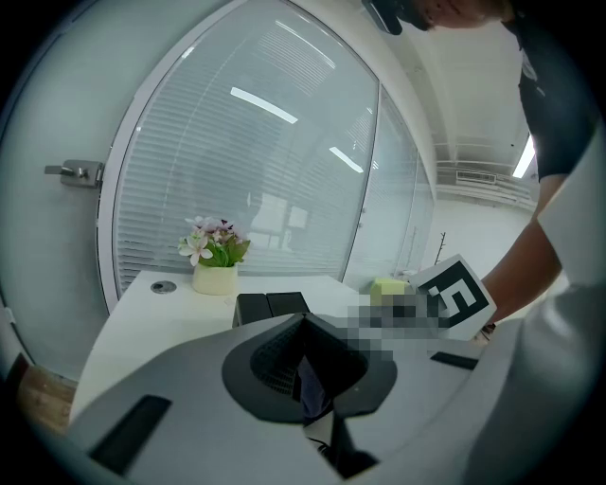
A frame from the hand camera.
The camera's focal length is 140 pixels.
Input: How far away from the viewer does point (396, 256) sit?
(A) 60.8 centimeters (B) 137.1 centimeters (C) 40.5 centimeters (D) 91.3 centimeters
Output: B
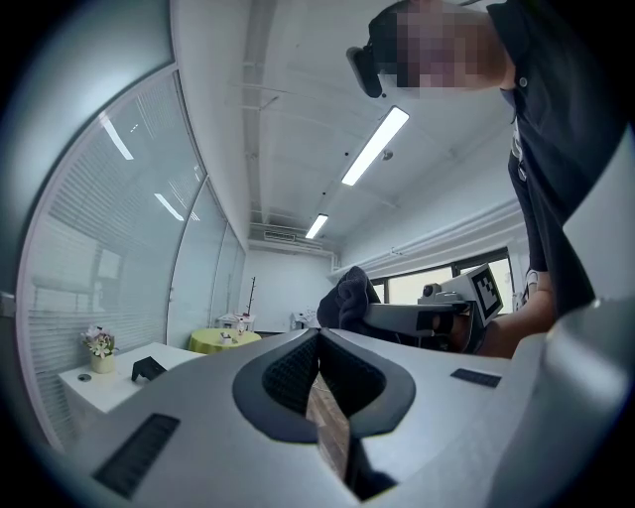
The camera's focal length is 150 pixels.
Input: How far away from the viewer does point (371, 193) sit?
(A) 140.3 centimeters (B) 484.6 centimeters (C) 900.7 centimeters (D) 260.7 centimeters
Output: D
